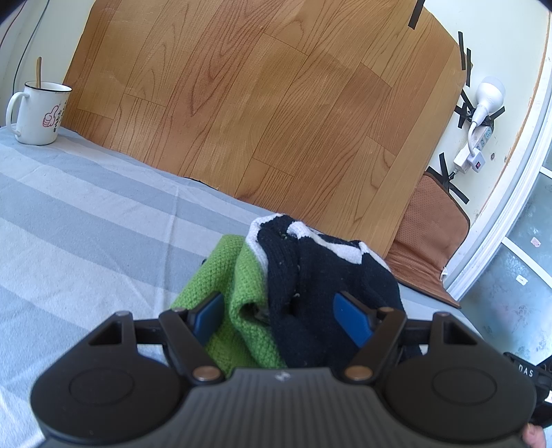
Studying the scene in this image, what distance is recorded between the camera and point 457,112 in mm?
446

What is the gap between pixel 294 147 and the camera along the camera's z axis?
0.429m

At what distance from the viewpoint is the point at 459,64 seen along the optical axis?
0.376 meters

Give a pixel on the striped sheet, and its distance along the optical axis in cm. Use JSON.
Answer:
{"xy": [86, 224], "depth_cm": 17.6}

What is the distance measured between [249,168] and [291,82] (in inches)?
6.50

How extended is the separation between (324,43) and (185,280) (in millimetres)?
408

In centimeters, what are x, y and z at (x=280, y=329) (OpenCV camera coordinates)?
(-0.1, 4.9, 12.8)

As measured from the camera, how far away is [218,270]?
0.545 ft

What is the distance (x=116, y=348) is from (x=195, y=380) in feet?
0.094

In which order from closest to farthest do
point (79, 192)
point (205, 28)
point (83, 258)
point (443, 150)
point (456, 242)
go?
point (83, 258) → point (79, 192) → point (205, 28) → point (443, 150) → point (456, 242)

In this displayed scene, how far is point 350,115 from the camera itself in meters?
0.415

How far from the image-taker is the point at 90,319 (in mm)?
116

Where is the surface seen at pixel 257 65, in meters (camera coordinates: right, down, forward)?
(-0.040, -0.269, 0.340)

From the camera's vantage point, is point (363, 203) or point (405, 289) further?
point (363, 203)

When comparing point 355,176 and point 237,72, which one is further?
point 355,176

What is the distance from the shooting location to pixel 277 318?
0.131 meters

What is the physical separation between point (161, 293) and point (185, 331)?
106mm

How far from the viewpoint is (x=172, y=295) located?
0.173m
